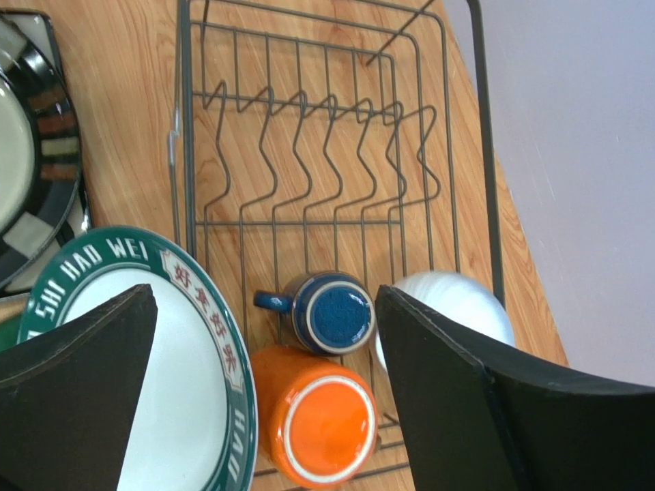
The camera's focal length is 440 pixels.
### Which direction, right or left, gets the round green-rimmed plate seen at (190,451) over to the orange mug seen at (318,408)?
right

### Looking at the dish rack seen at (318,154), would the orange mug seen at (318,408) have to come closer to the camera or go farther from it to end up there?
farther

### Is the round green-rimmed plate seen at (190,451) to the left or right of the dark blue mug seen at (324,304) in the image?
left

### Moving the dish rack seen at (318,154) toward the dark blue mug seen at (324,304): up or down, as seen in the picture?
down

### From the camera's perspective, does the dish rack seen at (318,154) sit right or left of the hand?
right

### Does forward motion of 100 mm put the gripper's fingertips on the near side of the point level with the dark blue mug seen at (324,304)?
No

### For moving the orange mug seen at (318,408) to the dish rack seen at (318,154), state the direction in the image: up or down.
up

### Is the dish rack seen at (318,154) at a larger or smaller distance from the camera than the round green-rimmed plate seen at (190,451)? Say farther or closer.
farther

